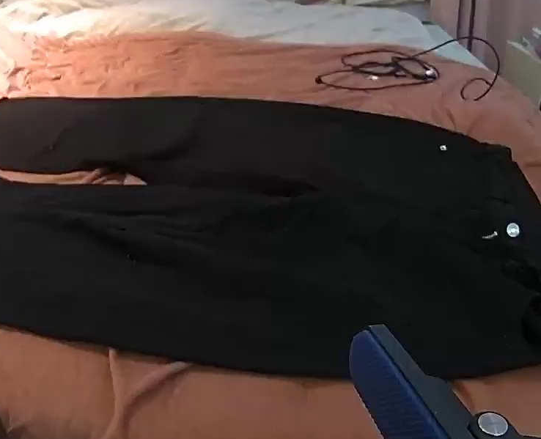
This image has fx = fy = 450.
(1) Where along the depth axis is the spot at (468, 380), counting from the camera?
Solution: approximately 11.5 in
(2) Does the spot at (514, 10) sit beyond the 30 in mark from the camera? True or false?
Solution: true
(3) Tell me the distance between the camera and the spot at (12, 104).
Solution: approximately 23.4 in
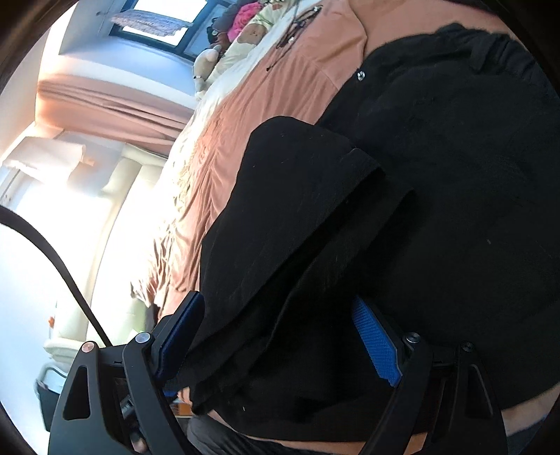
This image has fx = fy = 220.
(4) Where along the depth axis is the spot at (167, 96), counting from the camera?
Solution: approximately 50.8 in
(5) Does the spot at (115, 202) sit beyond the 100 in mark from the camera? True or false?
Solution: false
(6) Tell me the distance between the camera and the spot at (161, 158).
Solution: approximately 65.5 in
